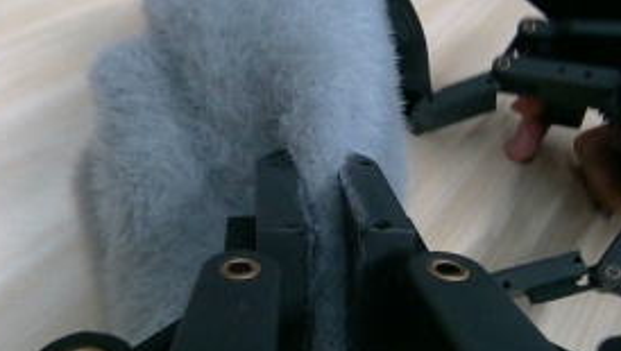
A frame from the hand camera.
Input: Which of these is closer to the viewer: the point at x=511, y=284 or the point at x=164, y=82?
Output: The point at x=164, y=82
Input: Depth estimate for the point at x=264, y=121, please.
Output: Roughly 12.0 centimetres
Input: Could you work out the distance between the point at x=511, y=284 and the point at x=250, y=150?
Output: Roughly 12.4 centimetres
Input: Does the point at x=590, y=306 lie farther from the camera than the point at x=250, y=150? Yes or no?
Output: Yes
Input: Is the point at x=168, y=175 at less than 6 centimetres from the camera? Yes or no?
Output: No
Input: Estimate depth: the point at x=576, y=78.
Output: Roughly 21.6 centimetres
